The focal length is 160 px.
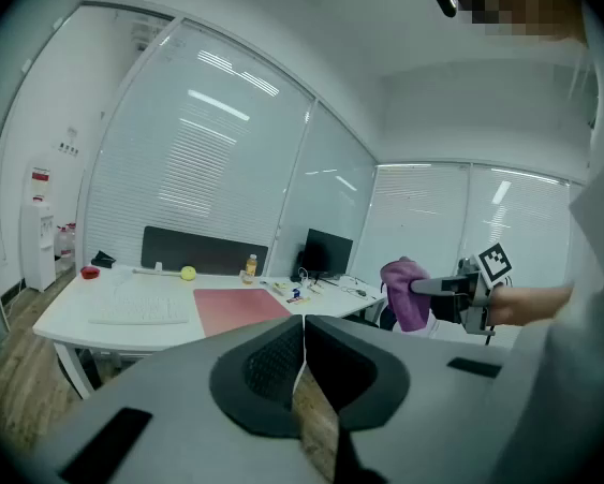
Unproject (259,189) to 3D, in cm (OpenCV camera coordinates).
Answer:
(-29.6, -36.1, 106.5)

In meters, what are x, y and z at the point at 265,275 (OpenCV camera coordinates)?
(-0.285, 0.261, 1.241)

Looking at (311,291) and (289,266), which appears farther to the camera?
(289,266)

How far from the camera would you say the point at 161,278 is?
27.33 inches

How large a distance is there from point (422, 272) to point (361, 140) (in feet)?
6.13

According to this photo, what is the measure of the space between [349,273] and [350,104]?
2054mm

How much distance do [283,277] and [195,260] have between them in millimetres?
707

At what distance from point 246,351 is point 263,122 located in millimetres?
1269

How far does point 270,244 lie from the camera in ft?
4.01

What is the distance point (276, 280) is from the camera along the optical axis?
123.3 centimetres

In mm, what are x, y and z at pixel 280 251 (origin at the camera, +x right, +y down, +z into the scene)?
(-172, 78, 1291)

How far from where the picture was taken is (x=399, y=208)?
1.74 m

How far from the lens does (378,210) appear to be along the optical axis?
1.93 metres

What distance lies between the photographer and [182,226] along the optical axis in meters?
0.81

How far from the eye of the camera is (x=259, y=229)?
113.2 cm

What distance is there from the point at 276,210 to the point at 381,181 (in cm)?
156.8

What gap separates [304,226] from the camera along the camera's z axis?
4.581ft

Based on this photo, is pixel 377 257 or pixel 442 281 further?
pixel 377 257

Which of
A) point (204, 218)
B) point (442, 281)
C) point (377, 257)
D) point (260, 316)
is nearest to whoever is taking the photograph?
point (442, 281)

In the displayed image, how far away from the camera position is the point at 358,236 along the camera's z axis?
2.00m

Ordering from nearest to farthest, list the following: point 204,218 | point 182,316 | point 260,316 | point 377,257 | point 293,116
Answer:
point 182,316
point 260,316
point 204,218
point 293,116
point 377,257

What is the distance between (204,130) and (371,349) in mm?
1143
